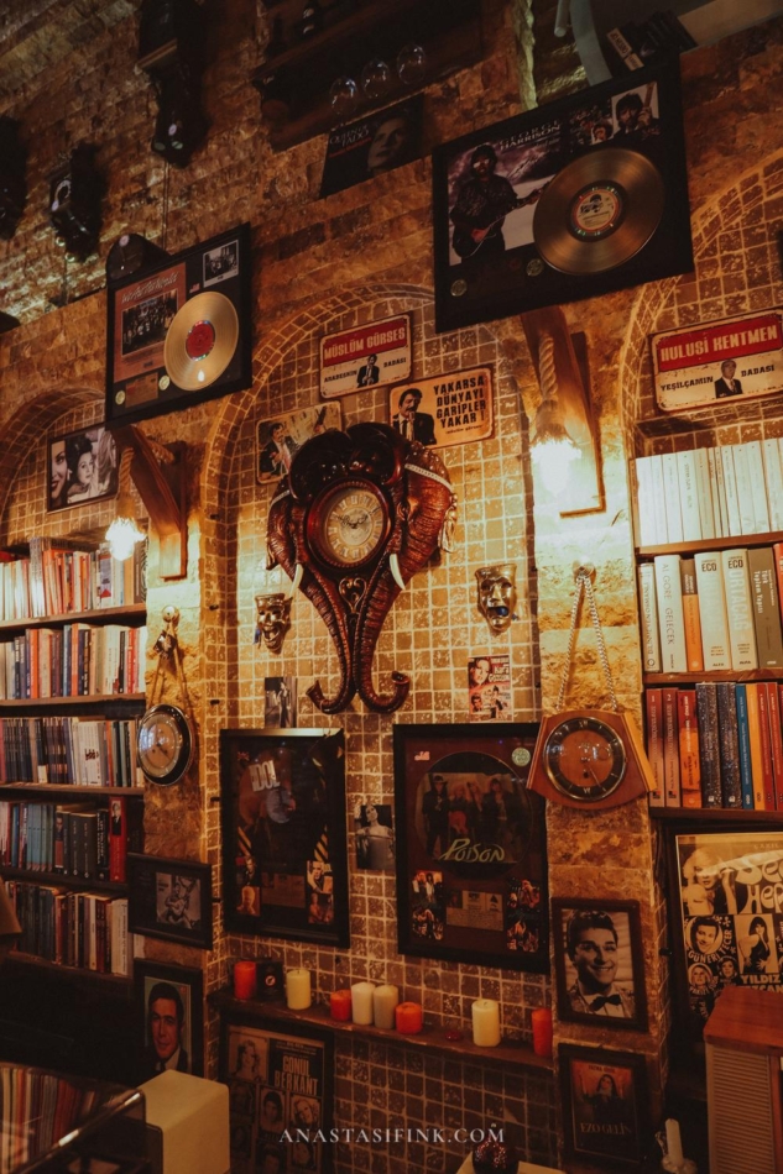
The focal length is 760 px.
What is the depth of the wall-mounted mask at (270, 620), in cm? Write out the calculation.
Edges: (273, 593), (272, 653)
Physical size ≈ 24.1 cm
Size in the image = √((273 − 272)² + (653 − 593)²) = 60 px
Depth = focal length × physical size / size in the image = 760 × 24.1 / 60 = 305.3 cm
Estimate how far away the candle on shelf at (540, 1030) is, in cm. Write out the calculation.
Edges: (541, 1007), (544, 1058)
Physical size ≈ 15.4 cm
Size in the image = √((544 − 541)² + (1058 − 1007)²) = 51 px
Depth = focal length × physical size / size in the image = 760 × 15.4 / 51 = 229.5 cm
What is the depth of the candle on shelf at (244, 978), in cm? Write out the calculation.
Edges: (245, 959), (245, 1001)
Physical size ≈ 15.6 cm
Size in the image = 1001 − 959 = 42 px
Depth = focal length × physical size / size in the image = 760 × 15.6 / 42 = 282.3 cm
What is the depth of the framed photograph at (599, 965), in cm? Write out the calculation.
Edges: (596, 900), (604, 1026)
Physical size ≈ 36.1 cm
Size in the image = √((604 − 596)² + (1026 − 900)²) = 126 px
Depth = focal length × physical size / size in the image = 760 × 36.1 / 126 = 217.7 cm
